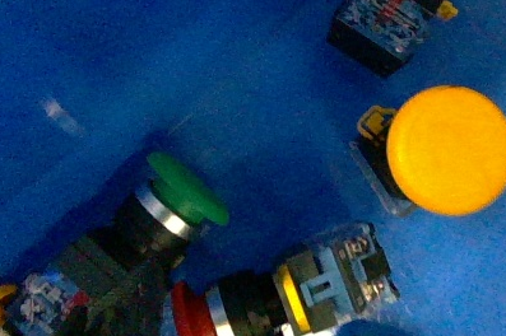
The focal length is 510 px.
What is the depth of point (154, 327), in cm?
9.3
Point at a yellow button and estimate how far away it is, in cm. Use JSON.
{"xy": [450, 149], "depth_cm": 14.4}
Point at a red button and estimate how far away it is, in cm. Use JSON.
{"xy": [242, 316], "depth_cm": 17.4}
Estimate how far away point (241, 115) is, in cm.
20.9
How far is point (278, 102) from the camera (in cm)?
21.3
